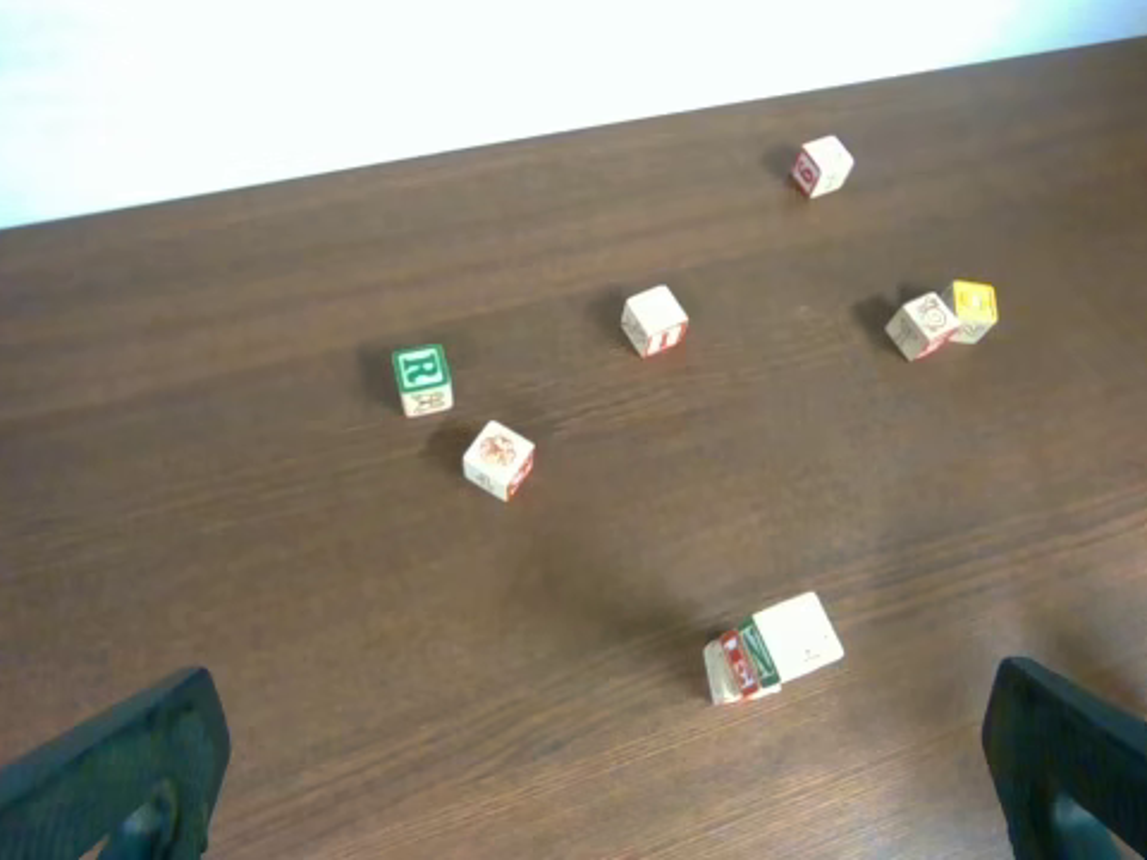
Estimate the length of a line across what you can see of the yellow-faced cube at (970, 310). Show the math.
True size ~ 4.2 cm
Edges: (967, 284), (975, 343)
Size in pixels = sqrt((975 - 967)**2 + (343 - 284)**2) = 60 px
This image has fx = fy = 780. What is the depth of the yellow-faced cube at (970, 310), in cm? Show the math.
Depth = focal length * true size / size in pixels = 780 * 4.2 / 60 = 54.6 cm
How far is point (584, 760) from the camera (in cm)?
40.5
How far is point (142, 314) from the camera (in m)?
0.488
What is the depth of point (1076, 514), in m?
0.507
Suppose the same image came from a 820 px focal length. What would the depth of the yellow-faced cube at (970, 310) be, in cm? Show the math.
Depth = focal length * true size / size in pixels = 820 * 4.2 / 60 = 57.4 cm
